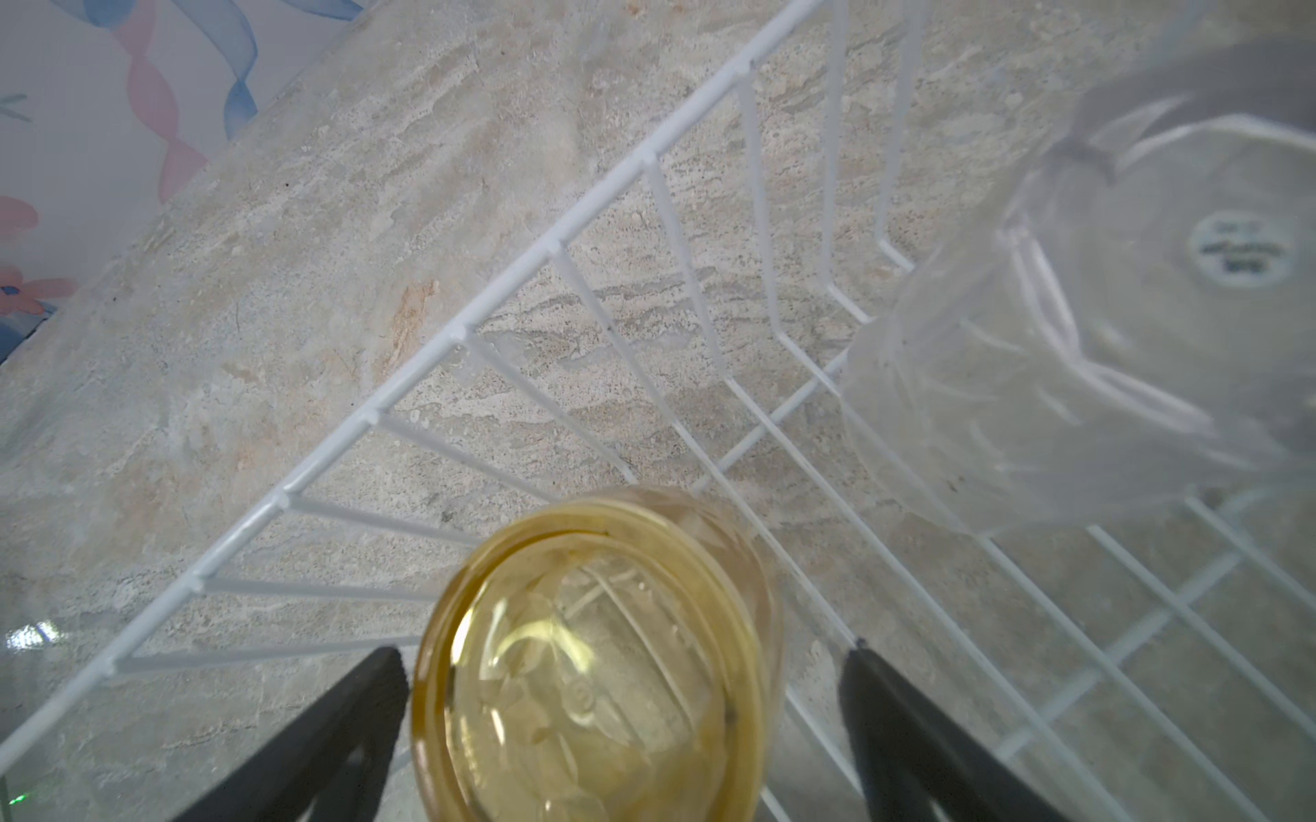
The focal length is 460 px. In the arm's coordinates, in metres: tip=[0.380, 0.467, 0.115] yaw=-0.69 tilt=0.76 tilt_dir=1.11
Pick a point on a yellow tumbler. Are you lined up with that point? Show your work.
Yellow tumbler: at (591, 683)
Going straight down, the gripper lands at: (617, 674)
Offset right in the picture ≈ -0.001 m
Offset up in the picture ≈ 0.003 m
Picture right, in the arm's axes = (cos(yaw), sin(yaw)) = (cos(-0.69), sin(-0.69)) = (0.771, -0.637)
Picture up, in the arm's axes = (-sin(yaw), cos(yaw)) = (0.637, 0.771)
Move = offset right × picture right + offset up × picture up = -0.001 × (0.771, -0.637) + 0.003 × (0.637, 0.771) = (0.001, 0.003) m
Goal = tip + move = (0.380, 0.467) + (0.001, 0.003) = (0.381, 0.470) m
Length of the move = √(0.001² + 0.003²) = 0.003 m
Lined up (within 0.02 m)? 0.003 < 0.02, so yes
